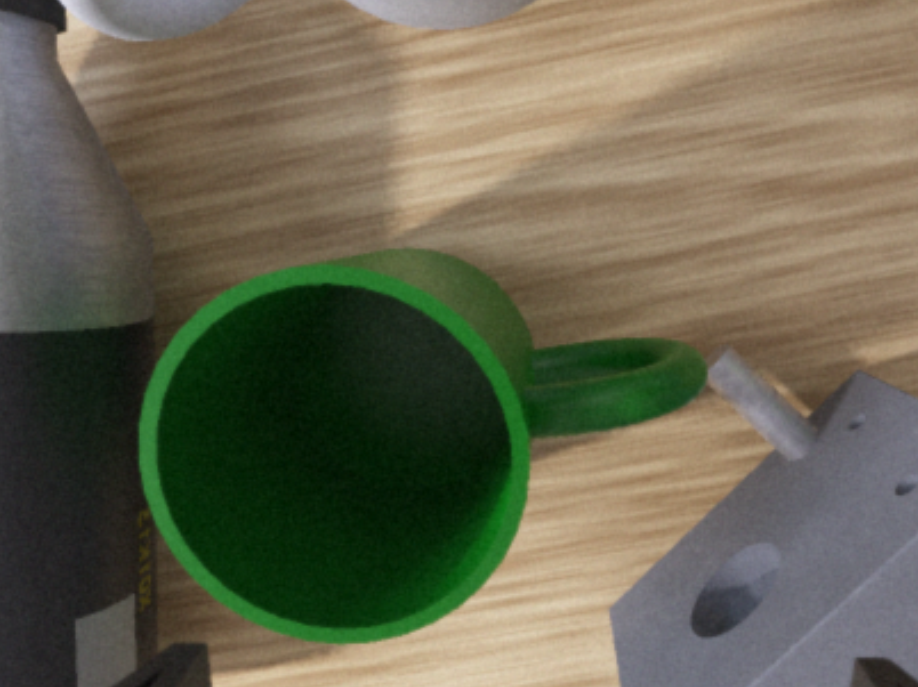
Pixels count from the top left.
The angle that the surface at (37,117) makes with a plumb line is 29 degrees.
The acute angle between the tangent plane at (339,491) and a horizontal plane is 90 degrees.
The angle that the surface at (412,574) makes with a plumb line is 0 degrees.
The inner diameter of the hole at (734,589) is 2.7 cm.
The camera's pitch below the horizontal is 80 degrees.
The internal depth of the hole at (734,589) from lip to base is 0.8 cm.
